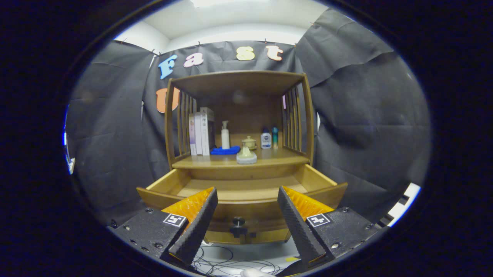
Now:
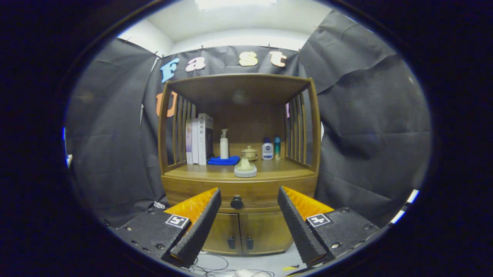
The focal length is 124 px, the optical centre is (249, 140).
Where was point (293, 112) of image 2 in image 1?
[289, 104]
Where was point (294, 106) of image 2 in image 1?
[289, 98]
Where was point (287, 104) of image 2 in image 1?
[283, 96]
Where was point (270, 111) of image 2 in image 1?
[266, 104]
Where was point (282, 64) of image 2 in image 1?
[279, 57]
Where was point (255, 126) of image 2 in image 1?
[252, 119]
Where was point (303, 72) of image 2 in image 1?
[299, 66]
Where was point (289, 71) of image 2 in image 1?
[286, 64]
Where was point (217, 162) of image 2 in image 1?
[219, 152]
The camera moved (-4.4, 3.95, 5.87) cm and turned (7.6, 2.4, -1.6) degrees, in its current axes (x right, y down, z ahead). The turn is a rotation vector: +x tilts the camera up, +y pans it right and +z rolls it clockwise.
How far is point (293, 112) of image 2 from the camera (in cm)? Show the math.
In image 1: (289, 104)
Lens distortion: too large to triangulate
Depth by eye ~ 64.2 cm
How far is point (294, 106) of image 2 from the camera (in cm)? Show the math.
In image 1: (289, 98)
Lens distortion: too large to triangulate
Depth by eye ~ 63.0 cm
